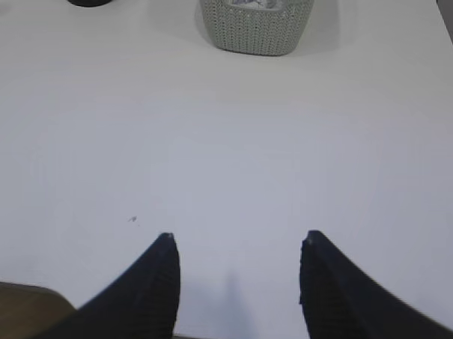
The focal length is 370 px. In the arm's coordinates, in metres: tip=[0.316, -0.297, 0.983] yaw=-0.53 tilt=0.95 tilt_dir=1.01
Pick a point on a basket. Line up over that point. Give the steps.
Basket: pixel (238, 29)
Where the gripper would land: (222, 325)
Gap right in the image: about 0.019 m
Gap up in the image: about 0.348 m
Image right, in the arm's axes = (cos(yaw), sin(yaw)) = (cos(-0.53), sin(-0.53)) = (0.863, -0.506)
Image up, in the arm's axes = (-sin(yaw), cos(yaw)) = (0.506, 0.863)
Move = gap right * image right + gap up * image up = 0.019 * (0.863, -0.506) + 0.348 * (0.506, 0.863) = (0.192, 0.291) m
Goal = tip + move = (0.316, -0.297) + (0.192, 0.291) = (0.508, -0.006) m
Length of the move = sqrt(0.192^2 + 0.291^2) = 0.349 m
Lined up before the move (within 0.02 m)? 0.349 >= 0.02, so no
